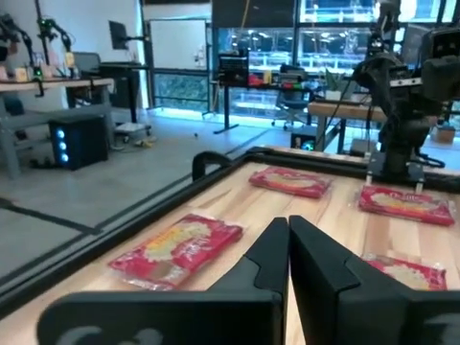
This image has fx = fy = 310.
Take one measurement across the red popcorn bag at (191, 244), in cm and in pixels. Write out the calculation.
Actual span ≈ 16.8 cm
Endpoints: (129, 283), (226, 223)
Span in the image = sqrt((226 - 129)^2 + (283 - 223)^2) = 114 px
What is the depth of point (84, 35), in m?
3.840
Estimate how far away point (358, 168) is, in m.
0.787
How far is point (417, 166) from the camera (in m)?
0.738
